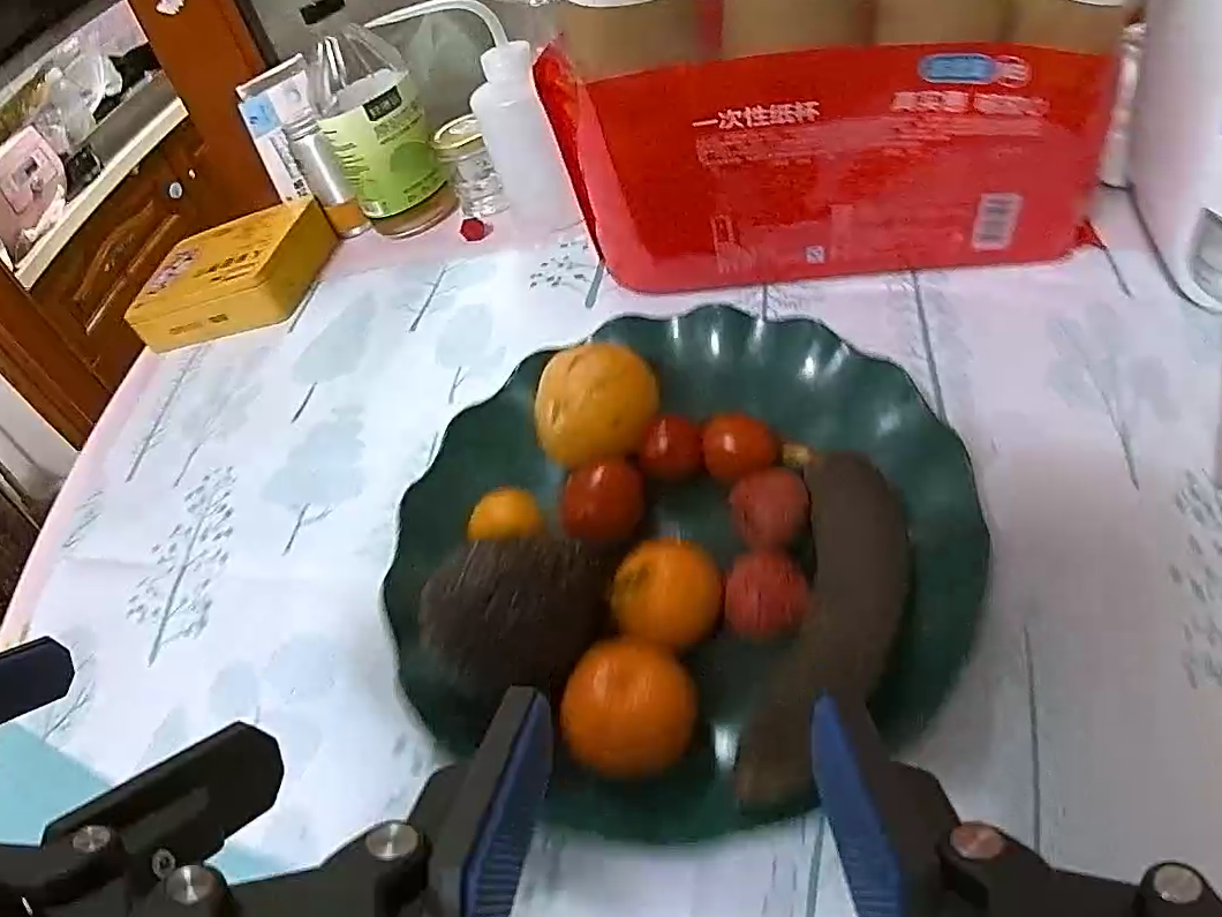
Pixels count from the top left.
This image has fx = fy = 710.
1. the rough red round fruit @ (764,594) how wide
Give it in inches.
1.2 in
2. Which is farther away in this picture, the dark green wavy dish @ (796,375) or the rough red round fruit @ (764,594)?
The dark green wavy dish
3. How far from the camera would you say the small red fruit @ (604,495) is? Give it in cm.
27.4 cm
